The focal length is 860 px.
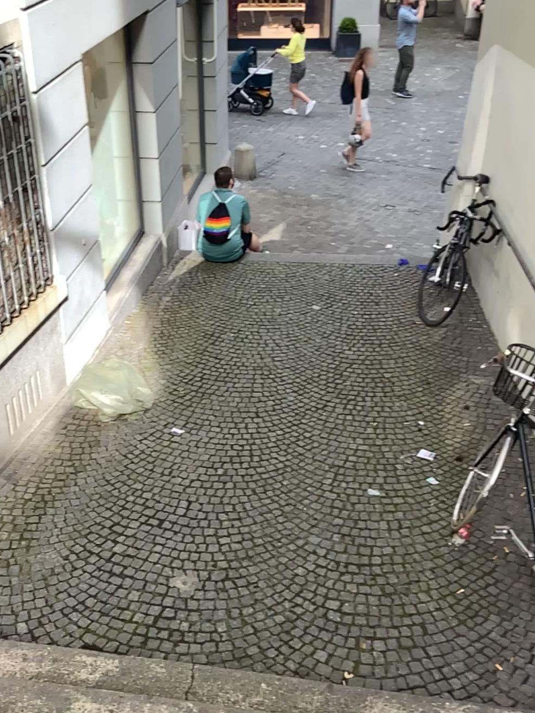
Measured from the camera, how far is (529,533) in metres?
4.16

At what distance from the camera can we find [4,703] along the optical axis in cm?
305

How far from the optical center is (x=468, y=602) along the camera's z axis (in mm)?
4165

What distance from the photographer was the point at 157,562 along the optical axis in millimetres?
4354

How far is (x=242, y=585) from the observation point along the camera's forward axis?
4233 mm

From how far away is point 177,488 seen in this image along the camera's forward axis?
491cm

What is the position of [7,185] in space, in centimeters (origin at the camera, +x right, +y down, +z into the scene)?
(-141, -93, 461)

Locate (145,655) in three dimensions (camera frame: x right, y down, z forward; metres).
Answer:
(-0.54, 1.32, 3.72)

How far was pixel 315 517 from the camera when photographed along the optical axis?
4726 mm

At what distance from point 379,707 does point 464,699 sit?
47 cm

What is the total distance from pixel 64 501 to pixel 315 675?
1846mm

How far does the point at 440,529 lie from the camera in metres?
4.66

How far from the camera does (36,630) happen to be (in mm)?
3866

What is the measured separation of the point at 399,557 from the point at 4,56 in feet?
11.0

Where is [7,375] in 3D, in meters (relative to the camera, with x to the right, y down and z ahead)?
(-1.49, 0.11, 4.85)
